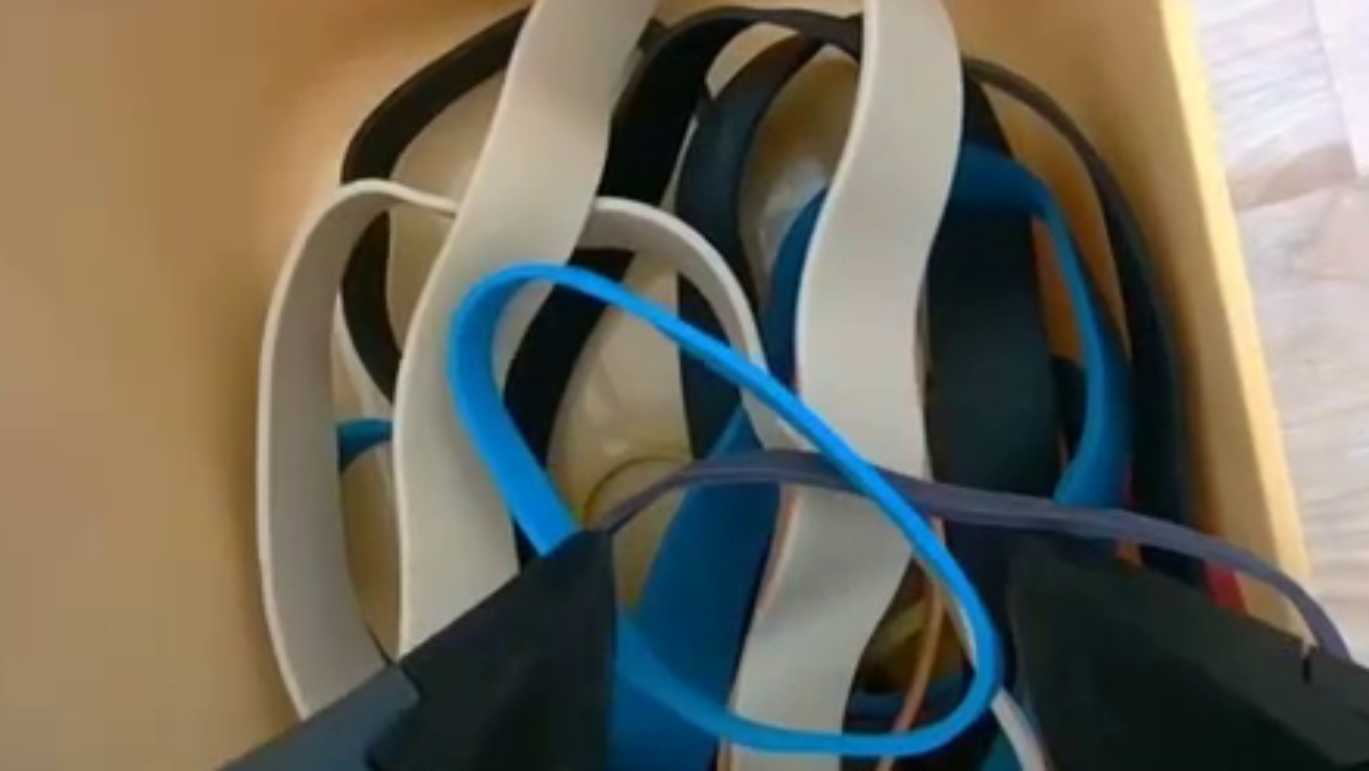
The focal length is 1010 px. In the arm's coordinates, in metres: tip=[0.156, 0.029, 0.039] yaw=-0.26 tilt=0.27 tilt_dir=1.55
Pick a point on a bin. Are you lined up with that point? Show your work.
Bin: pixel (76, 14)
Spot straight below the gripper: (804, 541)
Offset right in the image ≈ -0.084 m
Offset up in the image ≈ 0.063 m
Image right, in the arm's axes = (cos(yaw), sin(yaw)) = (cos(-0.26), sin(-0.26)) = (0.966, -0.257)
Image up, in the arm's axes = (-sin(yaw), cos(yaw)) = (0.257, 0.966)
Move = offset right × image right + offset up × image up = -0.084 × (0.966, -0.257) + 0.063 × (0.257, 0.966) = (-0.065, 0.082) m
Goal = tip + move = (0.156, 0.029) + (-0.065, 0.082) = (0.091, 0.111) m
Length of the move = √((-0.065)² + 0.082²) = 0.105 m
Lined up (within 0.02 m)? 0.105 ≥ 0.02, so no
